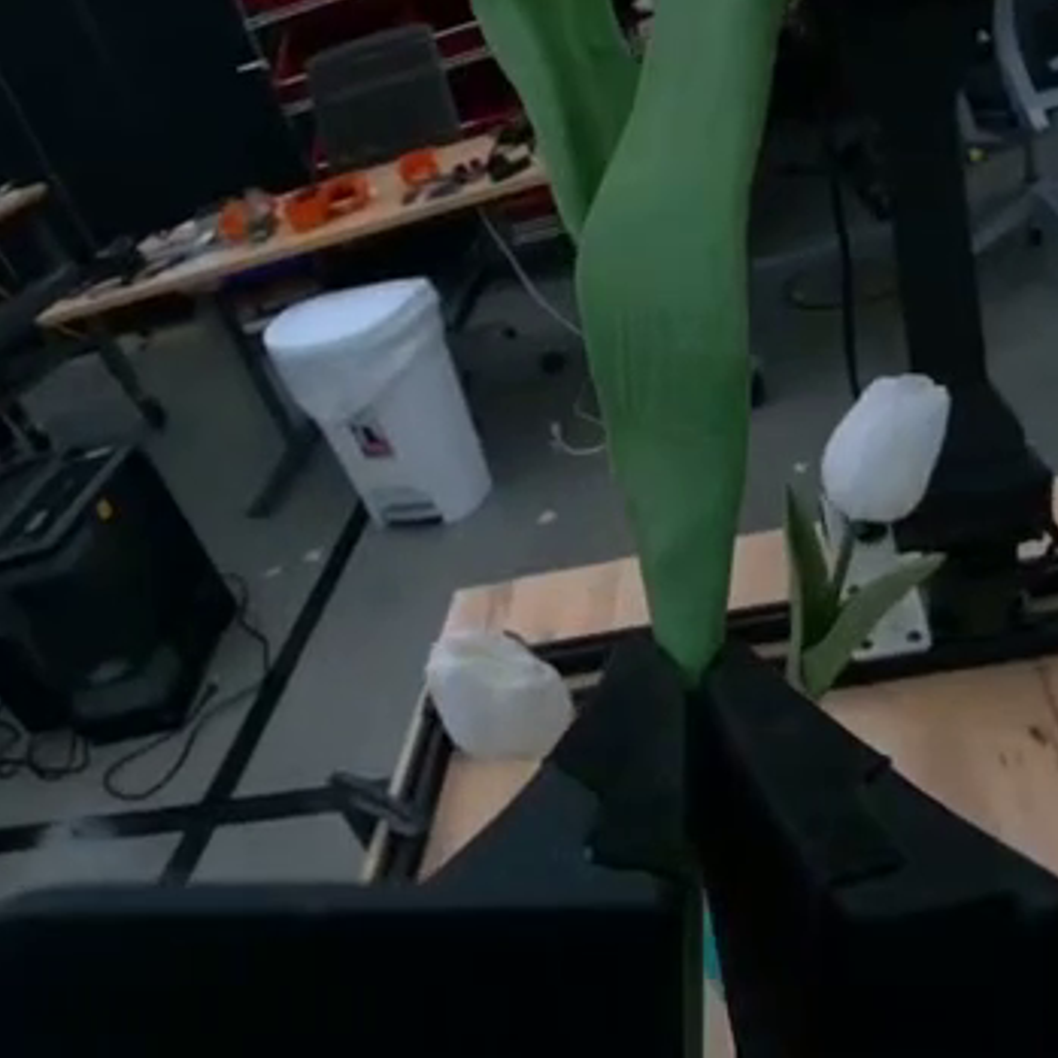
Of the two, the white bin at column 353, row 344 and the leaf at column 898, row 586, the farther is the white bin.
The physical width of the white bin at column 353, row 344 comes out to 0.4 m.
The estimated length of the white bin at column 353, row 344 is 0.6 m.
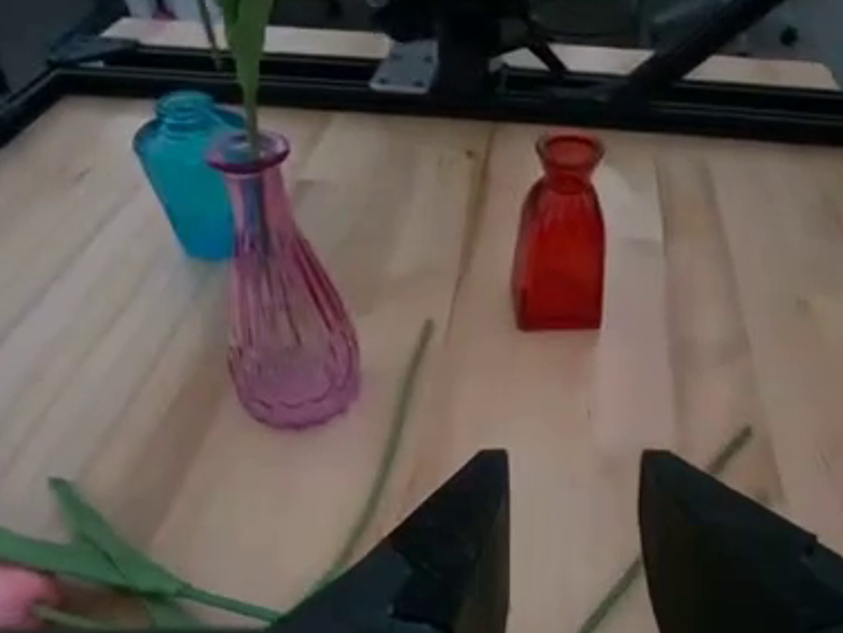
Of the two, the leaf at column 95, row 533 and the red vase at column 557, row 285, the farther is the red vase.
The estimated length of the red vase at column 557, row 285 is 0.1 m.
